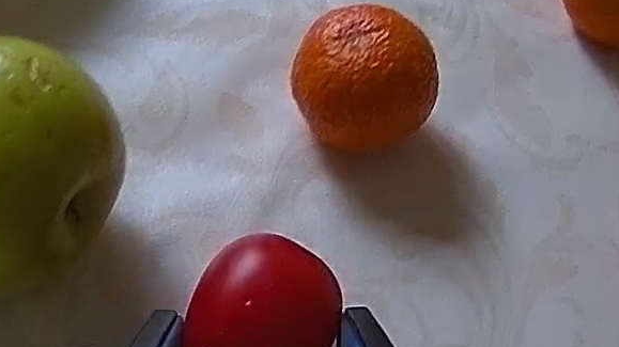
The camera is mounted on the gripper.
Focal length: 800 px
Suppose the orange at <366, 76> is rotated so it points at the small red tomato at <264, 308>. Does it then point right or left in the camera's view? Left
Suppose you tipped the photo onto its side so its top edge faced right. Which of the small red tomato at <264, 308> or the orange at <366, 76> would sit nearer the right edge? The orange
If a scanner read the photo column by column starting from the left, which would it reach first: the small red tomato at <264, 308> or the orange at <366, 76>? The small red tomato
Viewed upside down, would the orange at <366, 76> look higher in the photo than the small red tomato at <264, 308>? No
